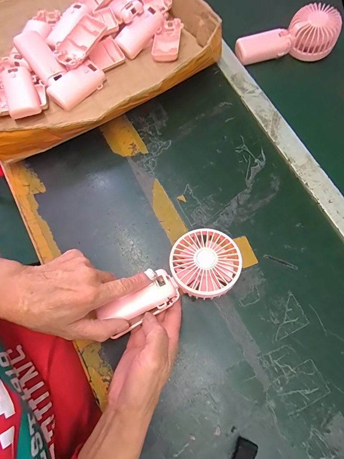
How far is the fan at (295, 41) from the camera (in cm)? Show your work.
Endpoints: (243, 65), (341, 16)
True size ≈ 19.4 cm
Size in the image = √((341 − 243)² + (65 − 16)²) = 110 px
Focal length ≈ 250 px
Distance = focal length × true size / size in the image = 250 × 19.4 / 110 = 44.1 cm
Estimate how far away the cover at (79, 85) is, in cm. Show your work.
Endpoints: (53, 101), (98, 68)
True size ≈ 9.1 cm
Size in the image = √((98 − 53)² + (101 − 68)²) = 56 px
Distance = focal length × true size / size in the image = 250 × 9.1 / 56 = 40.6 cm
